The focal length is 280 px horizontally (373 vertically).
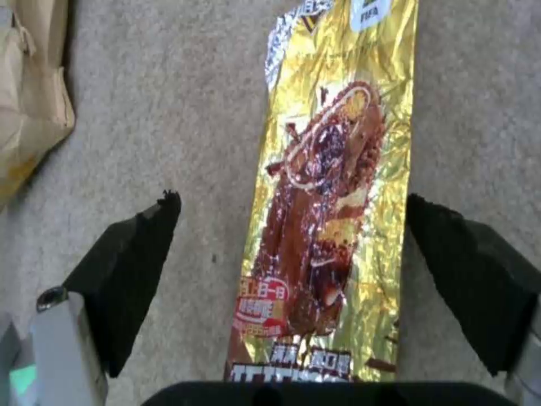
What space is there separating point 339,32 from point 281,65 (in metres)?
0.029

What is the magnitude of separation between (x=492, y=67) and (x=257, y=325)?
0.131m

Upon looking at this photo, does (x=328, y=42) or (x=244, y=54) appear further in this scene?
(x=244, y=54)

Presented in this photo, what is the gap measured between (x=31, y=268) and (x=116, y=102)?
110 millimetres

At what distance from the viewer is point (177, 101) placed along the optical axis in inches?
6.69

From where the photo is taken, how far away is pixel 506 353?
7.4 cm

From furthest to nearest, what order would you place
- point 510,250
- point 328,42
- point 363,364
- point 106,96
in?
point 106,96 → point 328,42 → point 363,364 → point 510,250

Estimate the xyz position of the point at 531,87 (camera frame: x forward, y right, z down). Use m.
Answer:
(0.109, 0.104, -0.035)

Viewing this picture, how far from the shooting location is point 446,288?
0.310 ft

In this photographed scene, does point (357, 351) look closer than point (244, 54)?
Yes

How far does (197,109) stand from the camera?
164 mm

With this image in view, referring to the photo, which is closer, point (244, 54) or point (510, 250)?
point (510, 250)

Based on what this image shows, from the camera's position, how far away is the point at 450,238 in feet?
0.301

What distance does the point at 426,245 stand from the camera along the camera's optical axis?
0.352ft

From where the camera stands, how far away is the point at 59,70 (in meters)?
0.203

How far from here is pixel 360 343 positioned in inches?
4.14

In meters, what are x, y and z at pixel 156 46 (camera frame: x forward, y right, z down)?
(0.183, -0.077, -0.079)

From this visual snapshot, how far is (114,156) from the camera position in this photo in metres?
0.183

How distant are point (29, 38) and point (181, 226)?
0.562 ft

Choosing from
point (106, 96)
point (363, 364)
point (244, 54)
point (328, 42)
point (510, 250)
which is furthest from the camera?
point (106, 96)

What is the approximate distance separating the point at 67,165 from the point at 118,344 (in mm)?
167

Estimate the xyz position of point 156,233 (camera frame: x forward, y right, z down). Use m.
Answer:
(0.105, -0.044, 0.009)

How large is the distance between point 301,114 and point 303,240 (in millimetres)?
43
